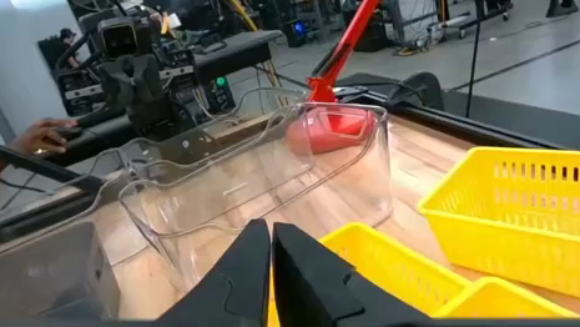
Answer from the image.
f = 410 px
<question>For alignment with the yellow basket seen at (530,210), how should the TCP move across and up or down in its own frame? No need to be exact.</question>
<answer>Right: 24 centimetres; down: 10 centimetres</answer>
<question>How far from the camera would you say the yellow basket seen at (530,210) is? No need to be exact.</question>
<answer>34 centimetres</answer>
